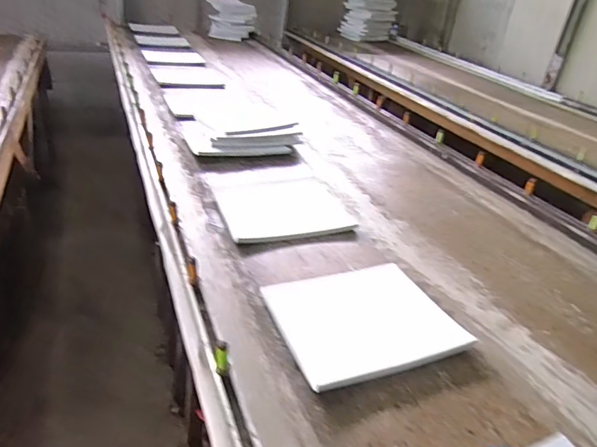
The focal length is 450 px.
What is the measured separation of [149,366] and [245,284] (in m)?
1.03

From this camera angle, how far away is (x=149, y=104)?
152.3 cm

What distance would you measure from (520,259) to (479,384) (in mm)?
372

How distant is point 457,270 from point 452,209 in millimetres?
262

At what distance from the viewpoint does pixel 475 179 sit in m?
1.26

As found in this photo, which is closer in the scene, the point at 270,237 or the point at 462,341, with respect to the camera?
the point at 462,341

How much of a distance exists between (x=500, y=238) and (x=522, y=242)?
5.0 centimetres

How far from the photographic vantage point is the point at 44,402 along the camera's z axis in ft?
4.92

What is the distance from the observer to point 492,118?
5.534 feet

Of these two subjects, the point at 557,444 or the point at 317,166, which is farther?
the point at 317,166

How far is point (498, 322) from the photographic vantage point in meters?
0.75

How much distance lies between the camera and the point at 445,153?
1379 millimetres

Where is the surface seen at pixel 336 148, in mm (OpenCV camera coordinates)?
(119, -232, 1388)

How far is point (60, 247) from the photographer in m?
2.00

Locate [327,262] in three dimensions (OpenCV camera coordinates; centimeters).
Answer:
(5.7, 7.6, 87.1)

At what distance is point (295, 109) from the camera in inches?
68.23

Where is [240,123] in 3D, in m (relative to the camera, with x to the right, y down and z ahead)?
(-0.196, -0.338, 1.510)

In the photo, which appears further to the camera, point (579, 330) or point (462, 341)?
point (579, 330)

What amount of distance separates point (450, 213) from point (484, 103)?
0.85 m

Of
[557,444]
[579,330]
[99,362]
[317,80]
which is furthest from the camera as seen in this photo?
[317,80]

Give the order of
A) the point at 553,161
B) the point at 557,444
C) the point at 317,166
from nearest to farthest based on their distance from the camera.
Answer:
1. the point at 557,444
2. the point at 317,166
3. the point at 553,161

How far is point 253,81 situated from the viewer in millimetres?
2062

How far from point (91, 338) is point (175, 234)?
1.11 m
